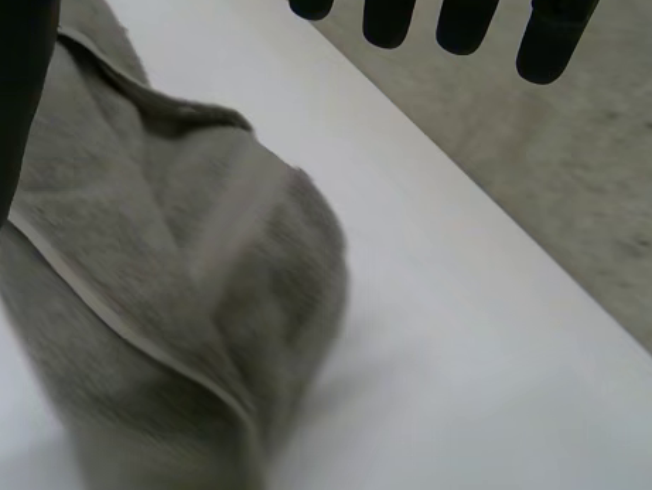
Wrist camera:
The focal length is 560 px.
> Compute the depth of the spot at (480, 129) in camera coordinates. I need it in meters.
0.676
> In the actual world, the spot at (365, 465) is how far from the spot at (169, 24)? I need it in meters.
0.454
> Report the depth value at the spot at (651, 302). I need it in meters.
0.589
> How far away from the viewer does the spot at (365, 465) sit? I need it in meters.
0.281
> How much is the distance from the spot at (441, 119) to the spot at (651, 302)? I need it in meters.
0.308
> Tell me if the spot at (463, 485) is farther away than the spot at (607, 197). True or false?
false
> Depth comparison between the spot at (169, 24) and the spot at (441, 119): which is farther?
spot at (441, 119)
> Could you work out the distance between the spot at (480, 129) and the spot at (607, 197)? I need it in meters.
0.161
